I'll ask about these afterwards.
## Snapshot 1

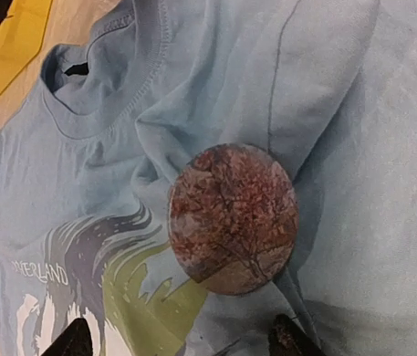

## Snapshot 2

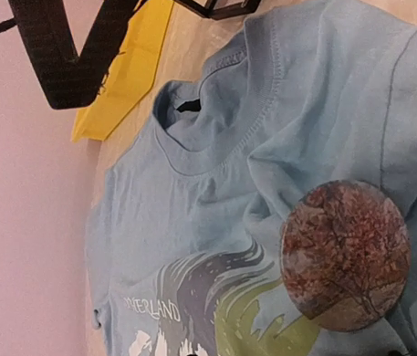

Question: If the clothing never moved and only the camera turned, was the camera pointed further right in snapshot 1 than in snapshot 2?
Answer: yes

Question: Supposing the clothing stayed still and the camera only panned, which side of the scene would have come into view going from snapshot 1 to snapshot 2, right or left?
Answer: left

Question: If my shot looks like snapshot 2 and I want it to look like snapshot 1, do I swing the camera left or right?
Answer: right

